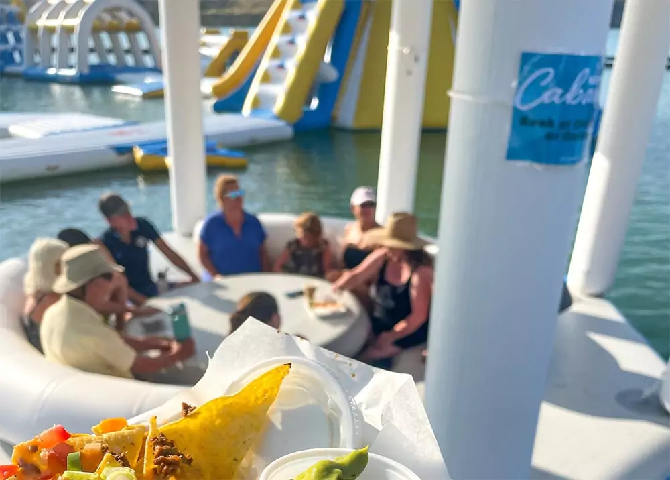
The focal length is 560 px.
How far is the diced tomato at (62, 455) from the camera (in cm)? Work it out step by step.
Edges: (51, 448), (66, 467)
Actual span ≈ 3.2 cm
Apparent span = √((66 - 51)² + (467 - 448)²) = 24 px
Depth = focal length · actual span / apparent span = 560 · 3.2 / 24 = 74.7 cm
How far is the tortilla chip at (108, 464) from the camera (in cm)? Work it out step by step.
Edges: (95, 472), (114, 457)
Actual span ≈ 3.1 cm
Apparent span = √((114 - 95)² + (472 - 457)²) = 24 px
Depth = focal length · actual span / apparent span = 560 · 3.1 / 24 = 72.3 cm
